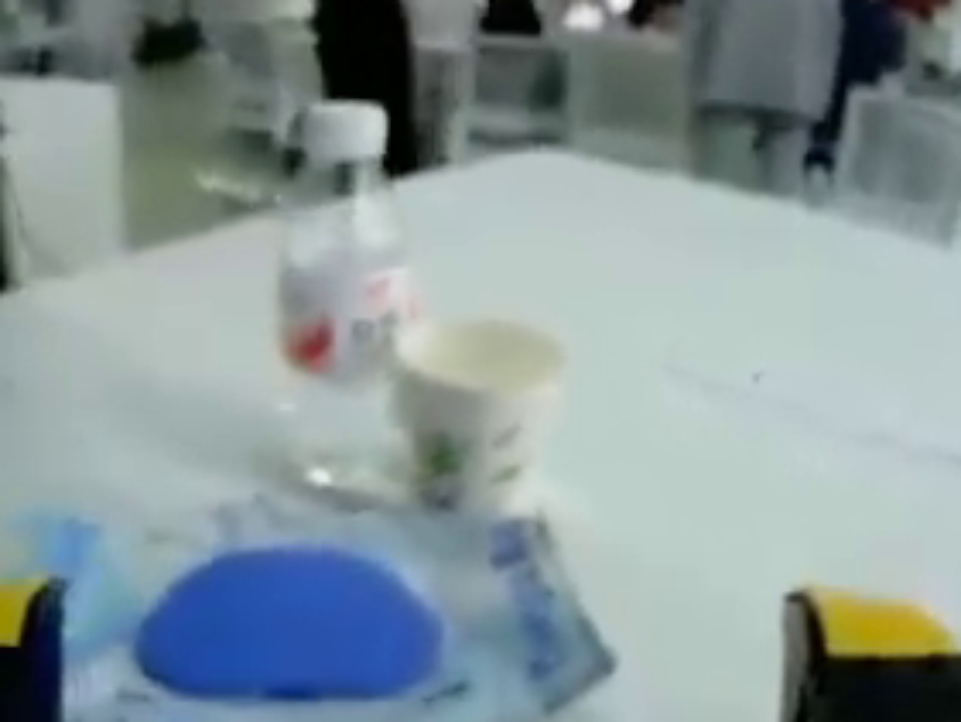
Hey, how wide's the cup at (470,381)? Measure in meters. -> 0.063 m
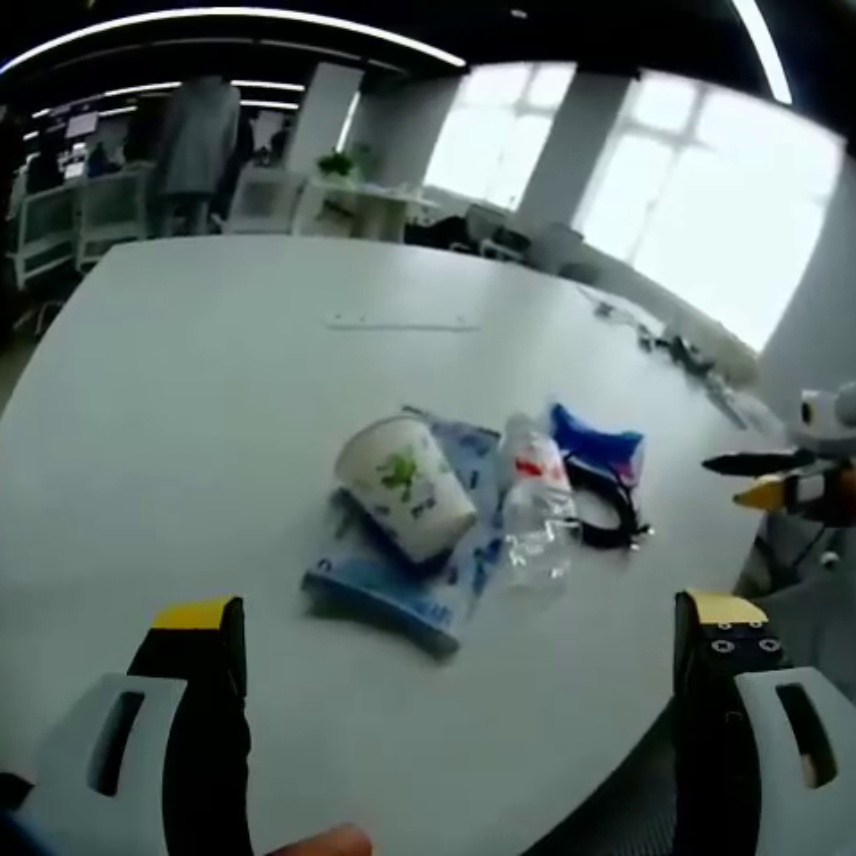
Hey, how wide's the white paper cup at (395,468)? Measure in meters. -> 0.059 m
